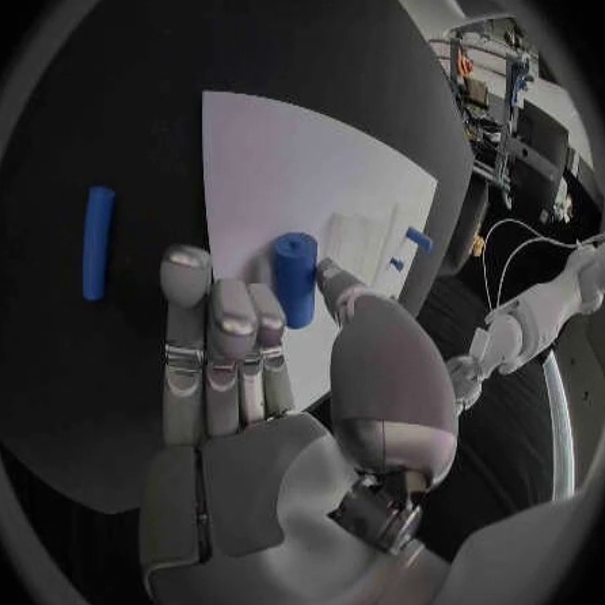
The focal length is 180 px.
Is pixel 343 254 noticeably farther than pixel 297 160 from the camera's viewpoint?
Yes

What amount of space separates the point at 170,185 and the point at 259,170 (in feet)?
0.184

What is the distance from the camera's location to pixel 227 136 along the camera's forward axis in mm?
83

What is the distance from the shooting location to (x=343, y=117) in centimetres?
12.1

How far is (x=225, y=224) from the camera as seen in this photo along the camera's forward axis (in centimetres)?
10.9

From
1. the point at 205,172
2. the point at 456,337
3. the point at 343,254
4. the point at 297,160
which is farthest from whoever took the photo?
the point at 456,337

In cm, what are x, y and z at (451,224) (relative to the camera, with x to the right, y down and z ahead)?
(49.1, -20.8, 47.0)

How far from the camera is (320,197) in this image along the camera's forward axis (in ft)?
0.470

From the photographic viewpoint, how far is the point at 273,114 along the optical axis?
9.1 cm

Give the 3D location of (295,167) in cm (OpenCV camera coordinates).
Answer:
(-0.5, -7.8, 11.8)

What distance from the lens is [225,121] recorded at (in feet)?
0.257

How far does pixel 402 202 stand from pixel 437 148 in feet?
0.467

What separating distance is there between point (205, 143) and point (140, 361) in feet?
0.457

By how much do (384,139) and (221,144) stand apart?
166 mm

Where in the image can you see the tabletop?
[96,379]

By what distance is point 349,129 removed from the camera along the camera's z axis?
12.5cm

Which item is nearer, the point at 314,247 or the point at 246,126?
the point at 246,126

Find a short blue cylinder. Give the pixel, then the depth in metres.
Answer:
(295,278), 0.133 metres

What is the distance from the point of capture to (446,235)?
484 mm
